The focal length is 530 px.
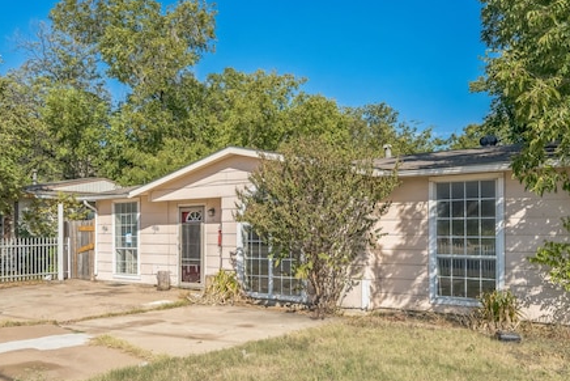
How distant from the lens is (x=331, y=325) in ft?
26.5

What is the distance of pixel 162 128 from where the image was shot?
88.5 feet

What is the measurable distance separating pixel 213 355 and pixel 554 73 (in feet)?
18.5

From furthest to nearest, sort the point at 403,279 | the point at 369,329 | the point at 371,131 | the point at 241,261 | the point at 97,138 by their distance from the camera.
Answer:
the point at 371,131 > the point at 97,138 > the point at 241,261 > the point at 403,279 > the point at 369,329

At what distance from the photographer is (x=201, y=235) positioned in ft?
41.0

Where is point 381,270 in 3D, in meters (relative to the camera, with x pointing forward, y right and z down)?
(9.61, 1.73, 1.45)

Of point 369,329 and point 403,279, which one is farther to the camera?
point 403,279

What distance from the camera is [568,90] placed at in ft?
22.8

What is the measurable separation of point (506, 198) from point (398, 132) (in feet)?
104

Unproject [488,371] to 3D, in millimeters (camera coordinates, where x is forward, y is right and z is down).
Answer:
(5395, 2077, 1847)

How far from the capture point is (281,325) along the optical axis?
324 inches

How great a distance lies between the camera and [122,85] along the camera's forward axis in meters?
28.8

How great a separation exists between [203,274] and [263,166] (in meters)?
4.11

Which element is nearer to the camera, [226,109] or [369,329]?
[369,329]

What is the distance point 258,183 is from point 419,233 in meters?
2.94

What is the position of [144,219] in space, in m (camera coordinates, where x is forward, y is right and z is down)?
(13.87, -3.67, 0.76)

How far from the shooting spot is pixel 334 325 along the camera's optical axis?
8.07 m

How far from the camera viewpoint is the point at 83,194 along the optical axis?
17.0 m

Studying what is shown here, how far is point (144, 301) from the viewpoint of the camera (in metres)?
10.8

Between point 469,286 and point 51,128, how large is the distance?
21.9 meters

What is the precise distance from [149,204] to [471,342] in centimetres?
930

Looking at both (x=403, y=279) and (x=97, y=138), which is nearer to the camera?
(x=403, y=279)

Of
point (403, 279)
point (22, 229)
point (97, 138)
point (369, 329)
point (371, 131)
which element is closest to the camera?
point (369, 329)
